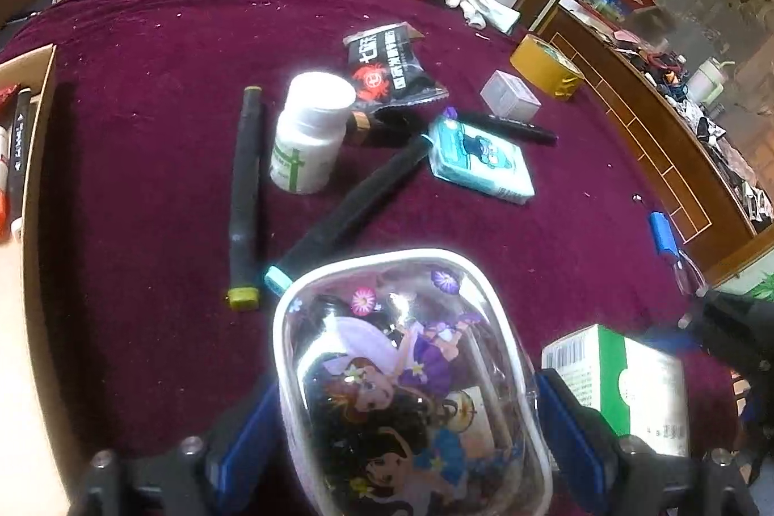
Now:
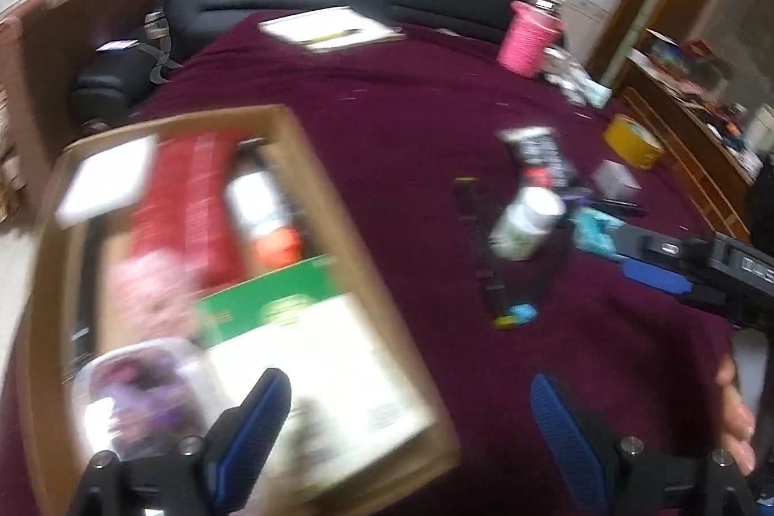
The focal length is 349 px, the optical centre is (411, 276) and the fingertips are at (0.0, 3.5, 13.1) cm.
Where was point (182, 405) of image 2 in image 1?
out of view
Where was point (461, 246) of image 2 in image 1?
[220, 179]
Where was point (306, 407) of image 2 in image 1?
out of view
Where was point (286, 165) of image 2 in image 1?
[33, 114]
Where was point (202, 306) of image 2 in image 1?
out of view
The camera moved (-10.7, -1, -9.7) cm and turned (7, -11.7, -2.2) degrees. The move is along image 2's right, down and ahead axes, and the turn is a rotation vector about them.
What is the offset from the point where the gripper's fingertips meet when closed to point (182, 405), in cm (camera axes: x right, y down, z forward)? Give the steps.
Match in image 1: out of view, so can't triangulate
Depth ≈ 12.5 cm
Right of the camera ≈ -10.4 cm
Down from the camera ≈ 5.8 cm
Offset = (right, down, depth) - fingertips = (-10.4, 5.8, 12.5) - (0.0, 3.5, 13.1) = (-10.4, 2.3, -0.6) cm
Between the fingers? no
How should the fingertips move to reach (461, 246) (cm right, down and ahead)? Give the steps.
Match in image 1: (220, 179)
Lens distortion: too large to triangulate
Depth ≈ 27.4 cm
Right of the camera = (x - centre x) · depth / focal length = (461 - 411) · 27.4 / 349 = 3.9 cm
Down from the camera = (y - centre y) · depth / focal length = (246 - 276) · 27.4 / 349 = -2.4 cm
Offset = (right, down, depth) - fingertips = (3.9, -2.4, 27.4) - (0.0, 3.5, 13.1) = (3.9, -5.9, 14.3) cm
Between the fingers? no
